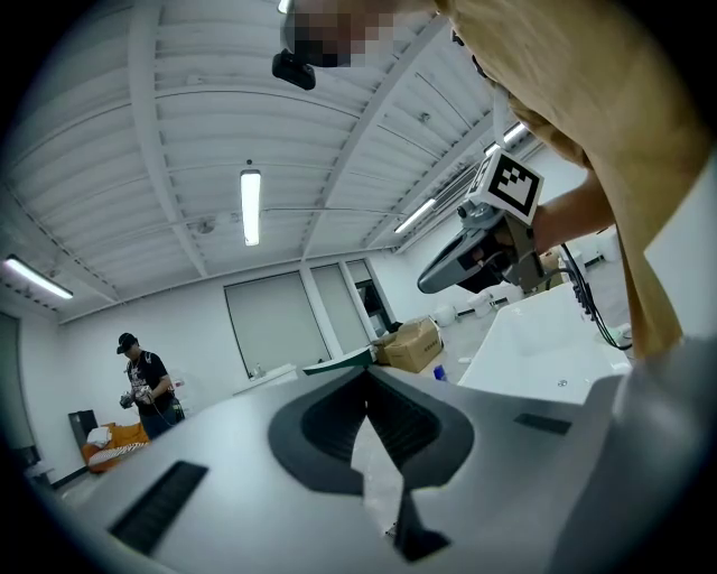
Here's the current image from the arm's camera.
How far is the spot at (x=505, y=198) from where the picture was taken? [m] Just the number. 0.13
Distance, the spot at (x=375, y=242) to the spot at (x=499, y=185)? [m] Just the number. 4.42
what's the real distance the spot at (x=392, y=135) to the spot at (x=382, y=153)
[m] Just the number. 0.28
